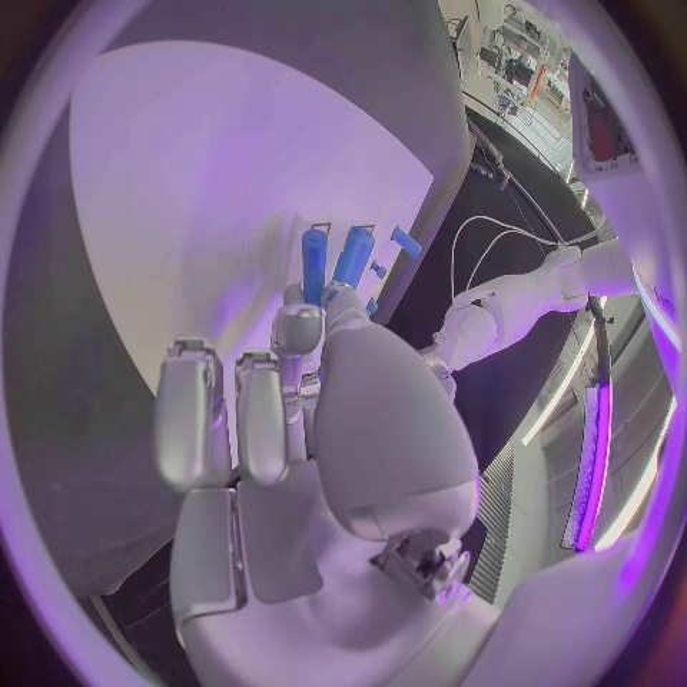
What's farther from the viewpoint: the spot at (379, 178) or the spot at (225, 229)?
the spot at (379, 178)
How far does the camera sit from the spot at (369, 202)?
6.5 inches
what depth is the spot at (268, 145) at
2.8 inches
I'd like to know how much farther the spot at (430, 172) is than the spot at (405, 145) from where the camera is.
3.4 inches
